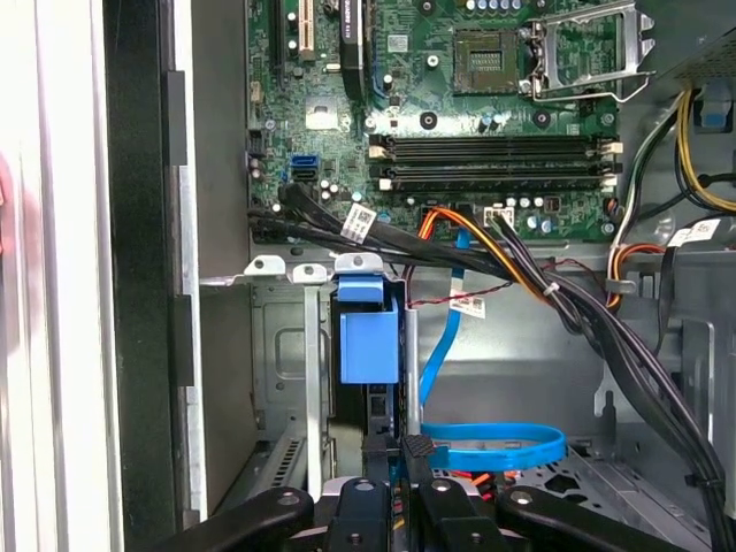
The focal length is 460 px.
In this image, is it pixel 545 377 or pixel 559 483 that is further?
pixel 545 377

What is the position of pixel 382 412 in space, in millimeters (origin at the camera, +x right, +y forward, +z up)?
(6, 172, -49)

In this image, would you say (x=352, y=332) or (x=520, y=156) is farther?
(x=520, y=156)

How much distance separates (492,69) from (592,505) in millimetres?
271

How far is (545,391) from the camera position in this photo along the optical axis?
324 millimetres

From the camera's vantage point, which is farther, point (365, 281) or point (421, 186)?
point (421, 186)

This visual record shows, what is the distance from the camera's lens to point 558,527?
99 mm

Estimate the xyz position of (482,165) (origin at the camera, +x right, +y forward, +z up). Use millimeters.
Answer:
(76, 296, 75)

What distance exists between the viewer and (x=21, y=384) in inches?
13.11

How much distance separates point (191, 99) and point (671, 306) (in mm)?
244

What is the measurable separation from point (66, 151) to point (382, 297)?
291mm

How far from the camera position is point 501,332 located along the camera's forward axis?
324 millimetres

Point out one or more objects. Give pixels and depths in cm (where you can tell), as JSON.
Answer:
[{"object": "disk", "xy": [370, 334], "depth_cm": 16.6}, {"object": "blue wire", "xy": [497, 460]}]

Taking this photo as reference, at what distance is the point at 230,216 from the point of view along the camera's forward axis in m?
0.261

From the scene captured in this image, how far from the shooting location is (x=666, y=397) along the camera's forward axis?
8.35 inches

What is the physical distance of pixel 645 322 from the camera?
252 millimetres

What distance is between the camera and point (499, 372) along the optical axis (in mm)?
324

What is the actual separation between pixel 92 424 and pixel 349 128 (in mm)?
283
